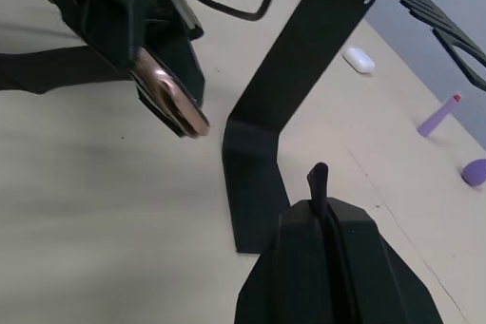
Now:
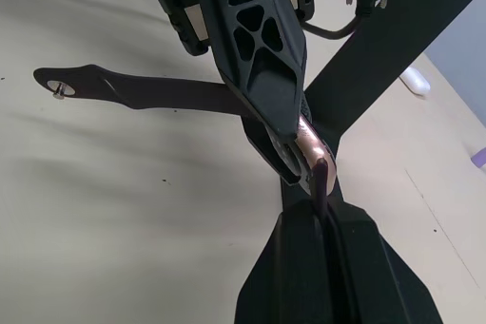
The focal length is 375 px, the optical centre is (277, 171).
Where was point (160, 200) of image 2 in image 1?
[109, 222]
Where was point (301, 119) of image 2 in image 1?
moved
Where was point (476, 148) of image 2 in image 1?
[422, 118]
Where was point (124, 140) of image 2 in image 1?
[70, 171]
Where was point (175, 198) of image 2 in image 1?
[123, 217]
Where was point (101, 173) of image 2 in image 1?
[51, 206]
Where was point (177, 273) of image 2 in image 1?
[130, 284]
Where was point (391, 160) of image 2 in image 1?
[334, 144]
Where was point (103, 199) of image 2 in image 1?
[56, 229]
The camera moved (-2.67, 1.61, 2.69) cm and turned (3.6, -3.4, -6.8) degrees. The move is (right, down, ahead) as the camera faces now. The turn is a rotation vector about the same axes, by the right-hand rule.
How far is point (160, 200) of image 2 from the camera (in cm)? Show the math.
In image 1: (109, 222)
Lens distortion: small
Corrected for the turn = (109, 222) rotated by (-3.6, 3.4, 6.8) degrees = (128, 226)
Disparity in x = 128 - 160 = -32 px
Pixels from centre = 128 - 277 = -149 px
Depth = (focal length * move right - pixels from centre * move ahead) / disparity = (375 * (-2.67) - (-149) * 2.69) / (-32) = (-1001.25 - (-400.81)) / (-32) = -600.44 / (-32) = 18.8 cm
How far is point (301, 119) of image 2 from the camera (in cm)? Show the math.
In image 1: it moved, so can't triangulate
Depth by eye ~ 10.0 cm
